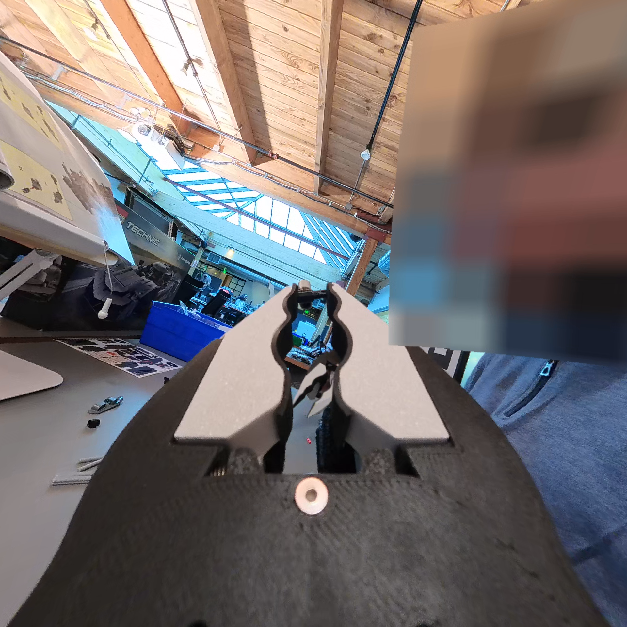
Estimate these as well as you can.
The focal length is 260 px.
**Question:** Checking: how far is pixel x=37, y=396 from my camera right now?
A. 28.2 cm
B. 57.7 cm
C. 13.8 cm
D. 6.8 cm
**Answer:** A

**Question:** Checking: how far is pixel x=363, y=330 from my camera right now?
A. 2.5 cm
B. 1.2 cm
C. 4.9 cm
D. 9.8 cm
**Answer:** D

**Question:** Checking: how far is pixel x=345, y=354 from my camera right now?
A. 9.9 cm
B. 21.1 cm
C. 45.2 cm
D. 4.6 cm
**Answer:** A

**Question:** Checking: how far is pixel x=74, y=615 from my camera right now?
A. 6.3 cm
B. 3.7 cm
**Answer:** B

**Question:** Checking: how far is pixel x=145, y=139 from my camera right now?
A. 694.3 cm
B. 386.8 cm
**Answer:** B

